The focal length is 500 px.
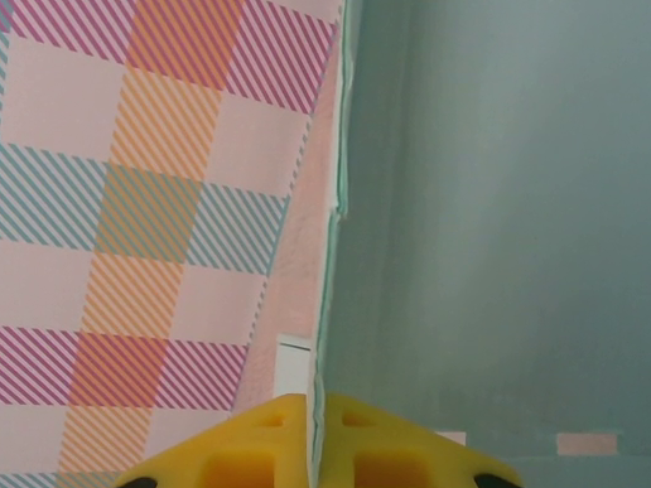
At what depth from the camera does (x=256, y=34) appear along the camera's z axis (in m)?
0.45

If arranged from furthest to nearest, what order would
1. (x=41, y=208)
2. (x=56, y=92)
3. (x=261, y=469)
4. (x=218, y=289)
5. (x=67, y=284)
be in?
(x=218, y=289)
(x=67, y=284)
(x=41, y=208)
(x=56, y=92)
(x=261, y=469)

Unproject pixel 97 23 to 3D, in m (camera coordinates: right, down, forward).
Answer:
(-0.189, -0.183, 0.399)

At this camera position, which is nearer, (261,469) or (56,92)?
(261,469)

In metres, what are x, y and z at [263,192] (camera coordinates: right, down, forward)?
(-0.063, -0.053, 0.502)

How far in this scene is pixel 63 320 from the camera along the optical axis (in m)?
0.47

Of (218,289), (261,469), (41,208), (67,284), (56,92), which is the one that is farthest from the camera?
(218,289)

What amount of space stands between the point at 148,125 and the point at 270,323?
215mm

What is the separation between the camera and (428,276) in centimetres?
11.4

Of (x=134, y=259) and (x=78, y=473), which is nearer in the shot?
(x=134, y=259)

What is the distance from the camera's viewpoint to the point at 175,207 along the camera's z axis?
1.560 ft

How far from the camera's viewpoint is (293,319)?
42.4 centimetres

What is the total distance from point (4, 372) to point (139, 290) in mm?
151

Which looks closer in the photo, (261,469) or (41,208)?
(261,469)

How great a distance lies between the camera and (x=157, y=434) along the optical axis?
55.8 cm

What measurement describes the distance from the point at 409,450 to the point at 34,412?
54.7cm

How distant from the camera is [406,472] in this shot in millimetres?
72

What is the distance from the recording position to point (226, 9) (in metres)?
0.43

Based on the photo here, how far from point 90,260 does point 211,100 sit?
0.626ft

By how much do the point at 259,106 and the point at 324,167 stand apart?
0.11m

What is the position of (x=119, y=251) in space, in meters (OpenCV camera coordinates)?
(-0.199, 0.007, 0.471)

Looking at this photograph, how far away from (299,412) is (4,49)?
0.43 meters

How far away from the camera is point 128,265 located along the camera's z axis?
1.571ft
